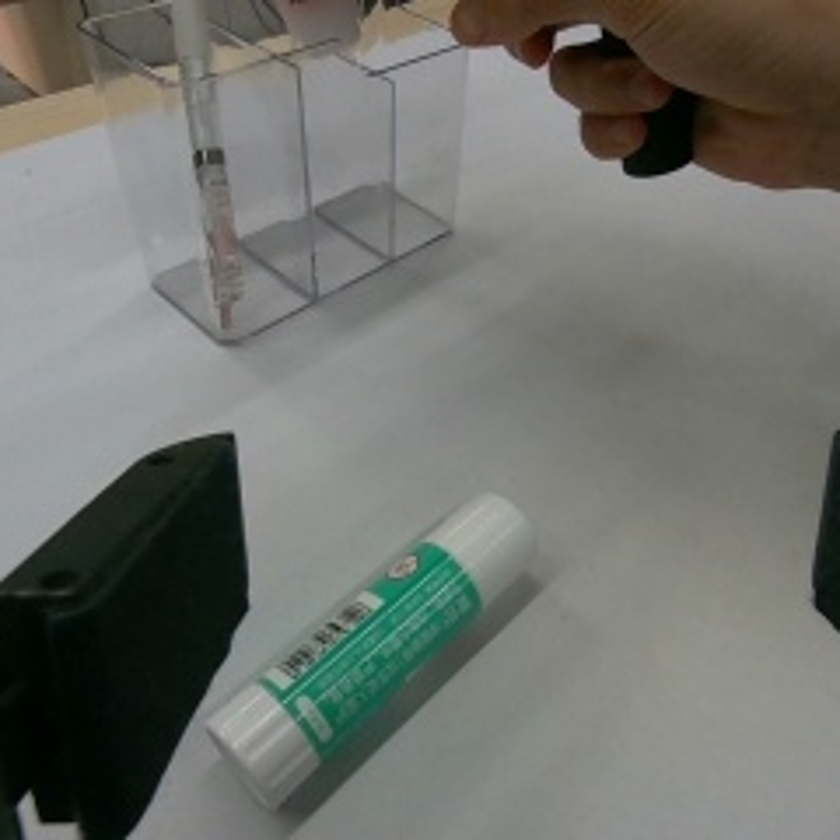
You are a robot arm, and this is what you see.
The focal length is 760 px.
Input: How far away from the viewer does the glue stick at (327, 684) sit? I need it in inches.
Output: About 7.0 inches.
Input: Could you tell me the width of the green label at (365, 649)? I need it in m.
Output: About 0.022 meters.
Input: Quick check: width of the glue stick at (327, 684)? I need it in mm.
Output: About 25 millimeters.
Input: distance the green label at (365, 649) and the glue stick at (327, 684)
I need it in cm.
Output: About 1.2 centimeters.
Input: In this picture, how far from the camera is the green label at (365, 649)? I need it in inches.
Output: About 7.2 inches.
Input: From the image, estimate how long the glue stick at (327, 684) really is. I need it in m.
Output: About 0.095 meters.
